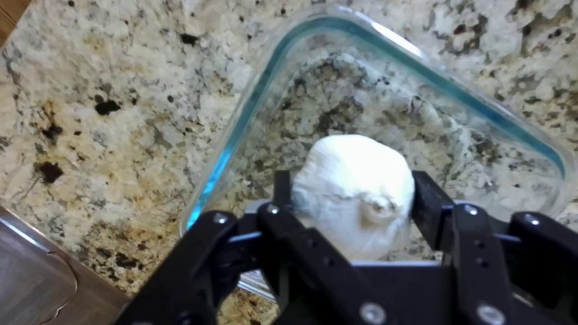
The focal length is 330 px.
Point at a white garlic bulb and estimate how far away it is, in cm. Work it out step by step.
Position in the image: (356, 180)
Edges: (304, 164), (409, 227)
Size in the image = √((409 − 304)² + (227 − 164)²) = 122 px
Real size ≈ 5.3 cm
Distance = focal length × real size / size in the image = 330 × 5.3 / 122 = 14.3 cm
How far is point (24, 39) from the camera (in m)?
0.209
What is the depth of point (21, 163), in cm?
25.1
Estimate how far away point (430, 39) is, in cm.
19.2
